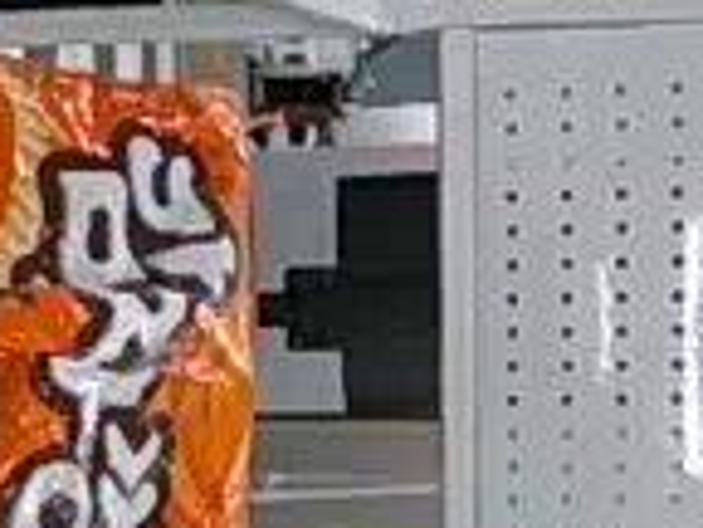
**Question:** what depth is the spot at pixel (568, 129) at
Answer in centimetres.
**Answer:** 51.7 centimetres

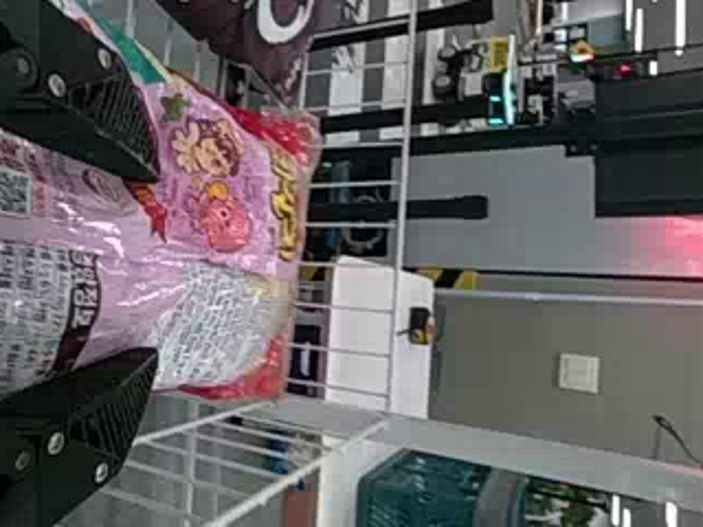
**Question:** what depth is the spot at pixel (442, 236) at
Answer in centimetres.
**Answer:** 191.8 centimetres

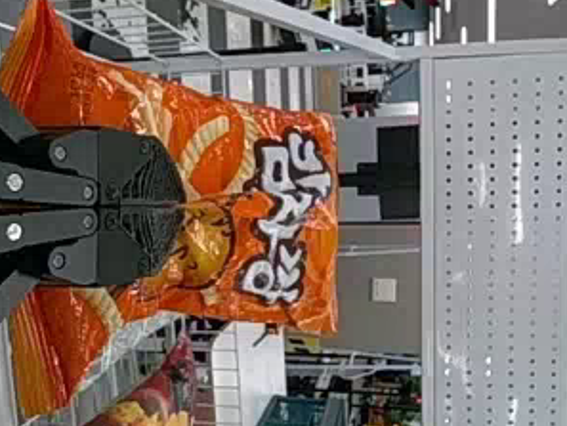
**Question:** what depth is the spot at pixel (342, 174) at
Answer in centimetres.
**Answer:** 138.1 centimetres

